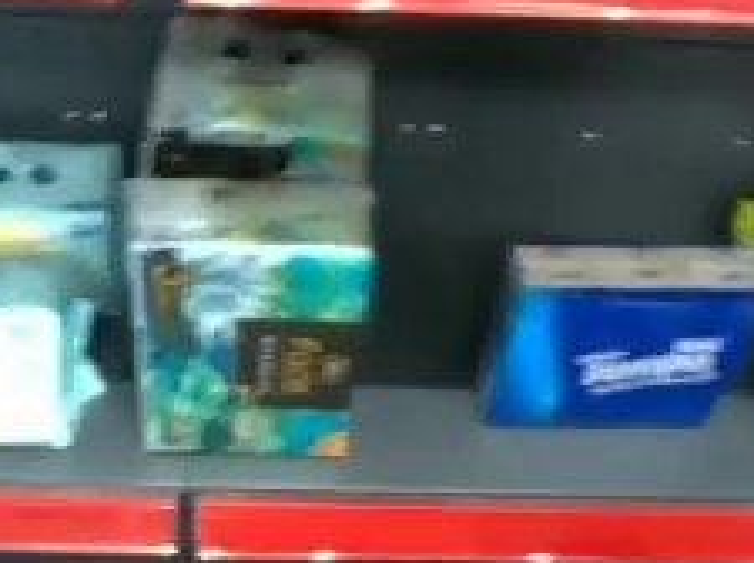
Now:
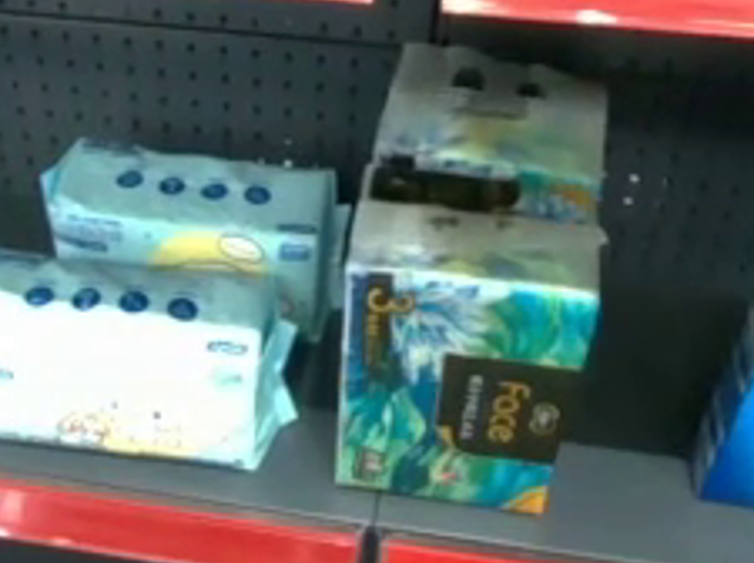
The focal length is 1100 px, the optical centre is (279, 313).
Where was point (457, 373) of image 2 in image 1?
[249, 335]
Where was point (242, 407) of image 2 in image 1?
[48, 387]
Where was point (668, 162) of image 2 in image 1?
[430, 112]
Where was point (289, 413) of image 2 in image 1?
[96, 388]
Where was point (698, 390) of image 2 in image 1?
[474, 326]
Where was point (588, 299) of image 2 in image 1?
[364, 255]
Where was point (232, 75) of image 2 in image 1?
[6, 56]
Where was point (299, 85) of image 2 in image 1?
[74, 62]
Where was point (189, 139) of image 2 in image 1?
out of view
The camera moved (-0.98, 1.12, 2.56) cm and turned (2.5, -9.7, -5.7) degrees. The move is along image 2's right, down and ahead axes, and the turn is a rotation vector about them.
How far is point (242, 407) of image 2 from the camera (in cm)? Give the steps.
Same point in image 1: (48, 387)
Lens distortion: small
Without the rotation = (48, 387) rotated by (-2.5, 9.7, 5.7) degrees = (228, 420)
Parallax in x = 228 - 242 = -14 px
Pixels from centre = 228 - 279 = -51 px
Depth = (focal length * move right - pixels from centre * move ahead) / parallax = (1100 * (-0.98) - (-51) * 2.56) / (-14) = (-1078 - (-130.56)) / (-14) = -947.44 / (-14) = 67.7 cm
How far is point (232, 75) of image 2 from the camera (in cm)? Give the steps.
Same point in image 1: (6, 56)
Lens distortion: small
Without the rotation = (6, 56) rotated by (-2.5, 9.7, 5.7) degrees = (222, 96)
Parallax in y = 96 - 75 = 21 px
Pixels from centre = 96 - 313 = -217 px
Depth = (focal length * move down - pixels from centre * move ahead) / parallax = (1100 * 1.12 - (-217) * 2.56) / 21 = (1232 - (-555.52)) / 21 = 1787.52 / 21 = 85.1 cm
